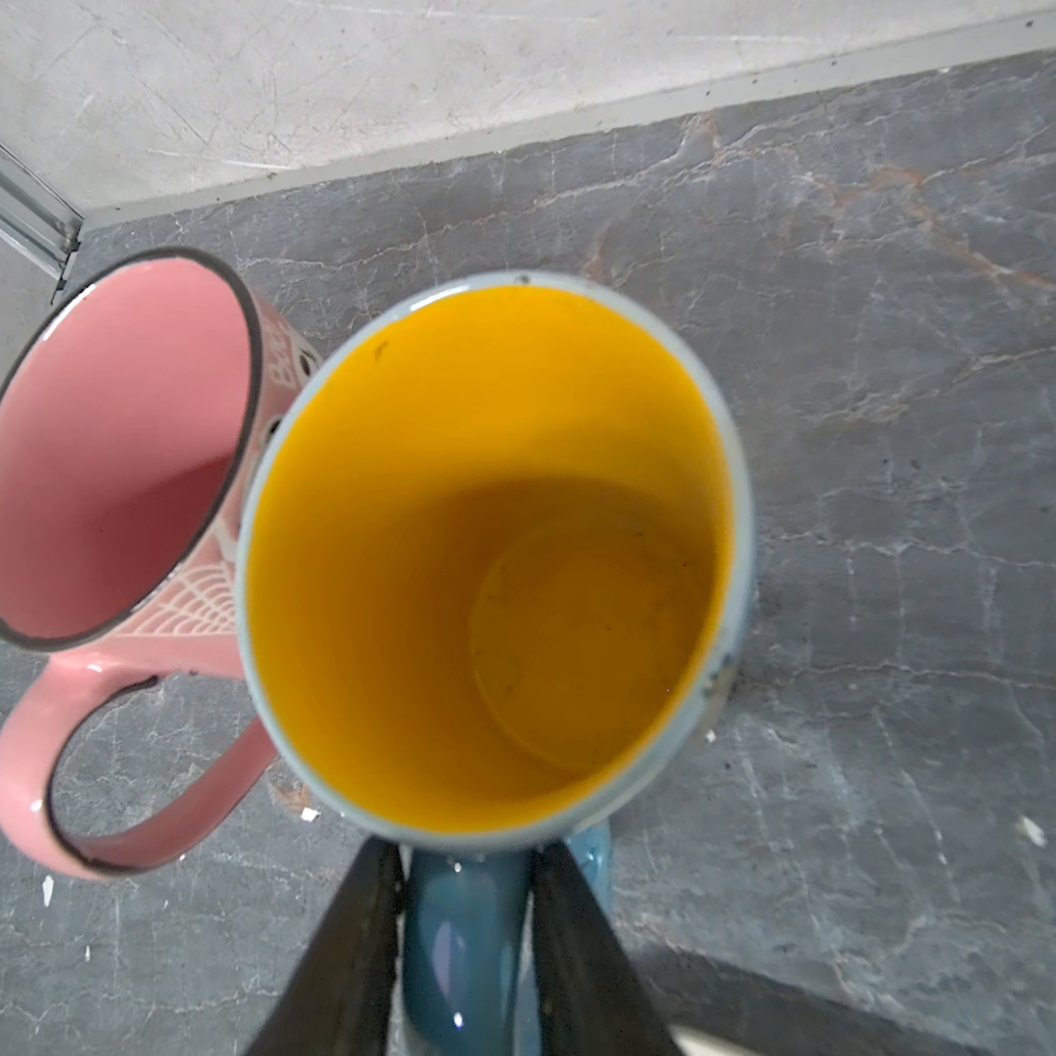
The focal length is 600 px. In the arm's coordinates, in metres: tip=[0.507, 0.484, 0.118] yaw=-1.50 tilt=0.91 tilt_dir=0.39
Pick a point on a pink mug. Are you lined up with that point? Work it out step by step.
Pink mug: at (147, 393)
Where the gripper would land if it went straight down: (455, 864)
Gap right in the picture ≈ -0.088 m
Gap up in the picture ≈ 0.101 m
Picture right, in the arm's axes = (cos(yaw), sin(yaw)) = (cos(-1.50), sin(-1.50)) = (0.071, -0.997)
Picture up, in the arm's axes = (-sin(yaw), cos(yaw)) = (0.997, 0.071)
Move = gap right · picture right + gap up · picture up = -0.088 · (0.071, -0.997) + 0.101 · (0.997, 0.071) = (0.094, 0.095) m
New position = tip + move = (0.507, 0.484) + (0.094, 0.095) = (0.601, 0.579) m
Distance to move = √(0.094² + 0.095²) = 0.134 m
Lined up (within 0.02 m)? 0.134 ≥ 0.02, so no
